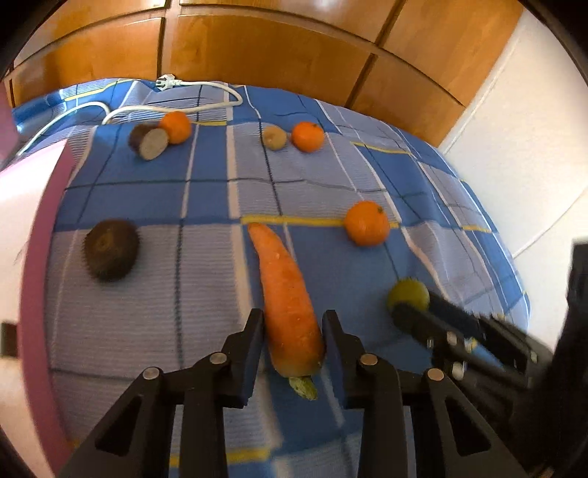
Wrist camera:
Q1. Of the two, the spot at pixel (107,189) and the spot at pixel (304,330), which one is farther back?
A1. The spot at pixel (107,189)

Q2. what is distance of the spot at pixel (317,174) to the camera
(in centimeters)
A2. 22.4 centimetres

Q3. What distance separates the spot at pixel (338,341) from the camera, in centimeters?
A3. 9.1 centimetres

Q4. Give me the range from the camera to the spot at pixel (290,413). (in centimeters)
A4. 10.1 centimetres

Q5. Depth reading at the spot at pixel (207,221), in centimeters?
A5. 15.5 centimetres

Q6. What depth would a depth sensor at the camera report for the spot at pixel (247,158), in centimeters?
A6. 20.7 centimetres

